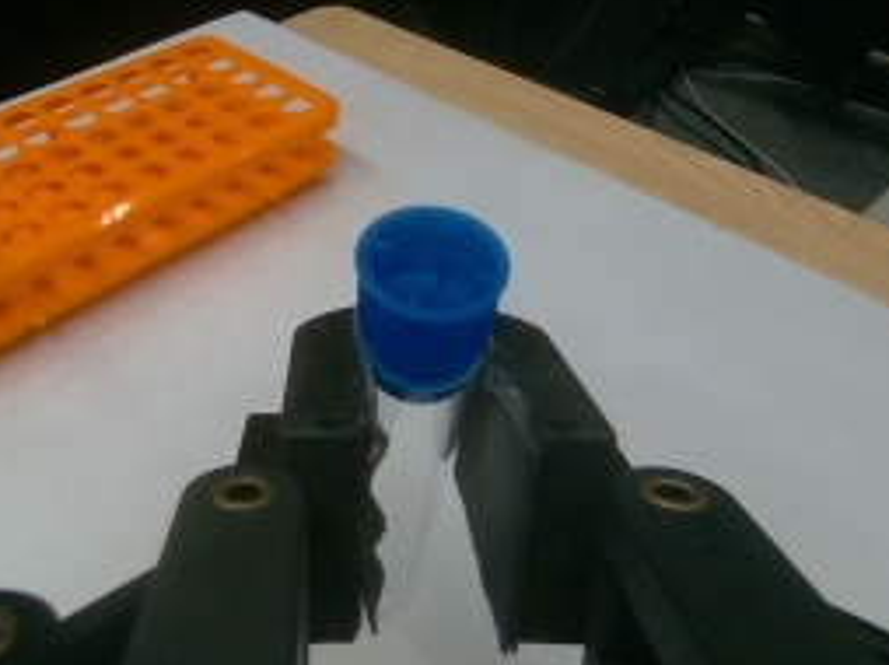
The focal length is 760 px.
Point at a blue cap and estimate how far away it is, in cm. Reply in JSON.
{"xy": [432, 302], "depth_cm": 8.1}
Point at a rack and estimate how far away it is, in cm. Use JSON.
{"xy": [71, 169], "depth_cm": 36.0}
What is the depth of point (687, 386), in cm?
32.0
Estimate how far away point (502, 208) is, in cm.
41.2
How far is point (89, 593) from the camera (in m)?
0.26
